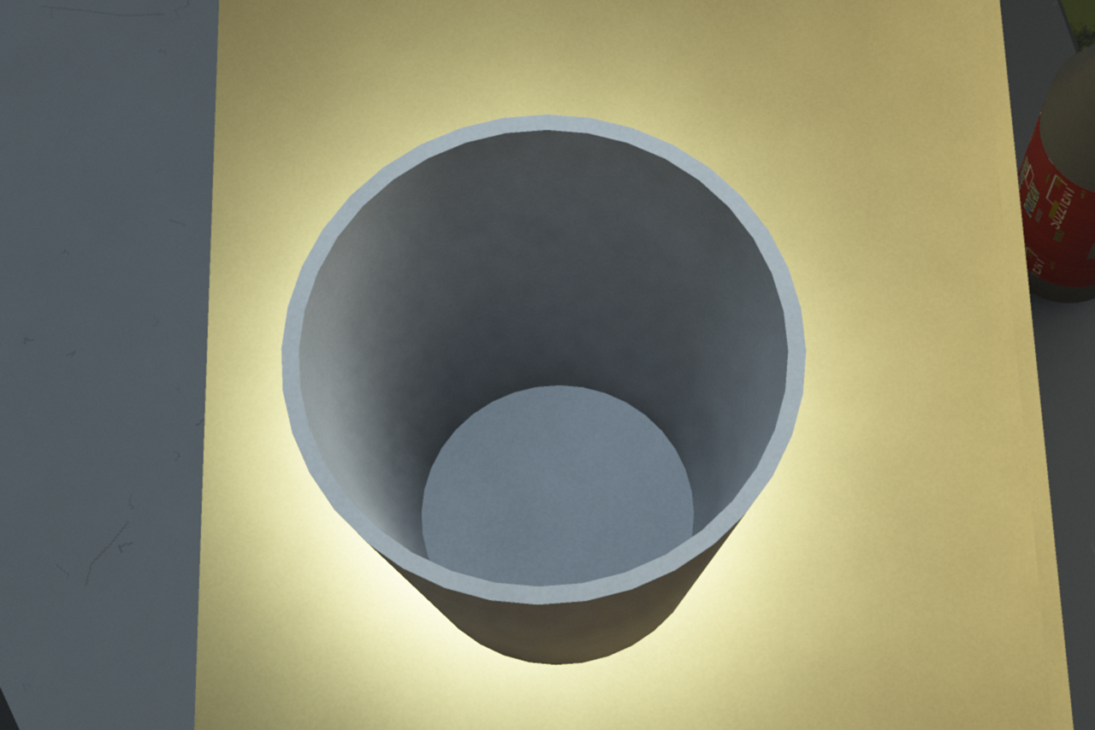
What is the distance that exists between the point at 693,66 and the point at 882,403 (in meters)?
0.089

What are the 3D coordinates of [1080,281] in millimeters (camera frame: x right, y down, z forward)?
(186, -29, 818)

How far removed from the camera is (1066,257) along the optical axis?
802 millimetres

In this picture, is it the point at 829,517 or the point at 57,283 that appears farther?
the point at 57,283

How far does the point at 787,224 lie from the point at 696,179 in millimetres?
105

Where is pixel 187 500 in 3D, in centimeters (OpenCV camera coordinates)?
(-12.6, 4.7, 81.8)

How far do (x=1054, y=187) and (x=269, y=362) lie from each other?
1.161 feet

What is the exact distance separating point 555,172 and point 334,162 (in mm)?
107

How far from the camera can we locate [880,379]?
1.619ft

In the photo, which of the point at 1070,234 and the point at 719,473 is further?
the point at 1070,234

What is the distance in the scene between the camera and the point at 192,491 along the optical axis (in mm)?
820

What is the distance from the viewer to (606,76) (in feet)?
1.709

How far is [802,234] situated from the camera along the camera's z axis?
1.660 ft

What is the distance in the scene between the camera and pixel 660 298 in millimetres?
446

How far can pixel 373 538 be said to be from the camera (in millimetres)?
384

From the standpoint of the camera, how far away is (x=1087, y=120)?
2.392ft

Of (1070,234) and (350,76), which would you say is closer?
(350,76)
